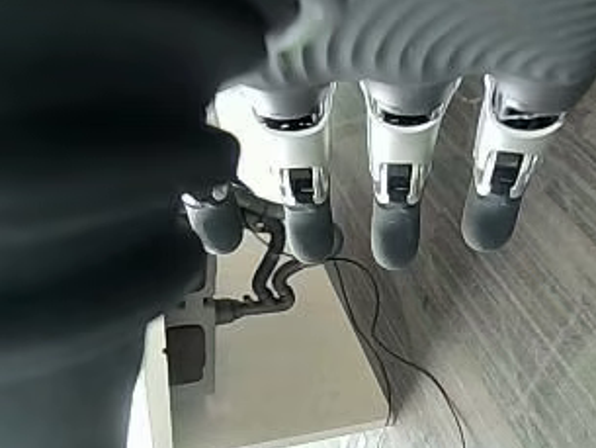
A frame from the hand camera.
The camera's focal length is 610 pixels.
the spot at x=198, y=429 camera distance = 160.7 centimetres
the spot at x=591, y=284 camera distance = 95.4 centimetres
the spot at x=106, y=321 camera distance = 6.2 centimetres
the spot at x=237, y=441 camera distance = 159.0 centimetres
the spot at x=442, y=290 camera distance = 141.8 centimetres
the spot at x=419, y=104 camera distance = 13.0 centimetres
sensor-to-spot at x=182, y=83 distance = 6.5 centimetres
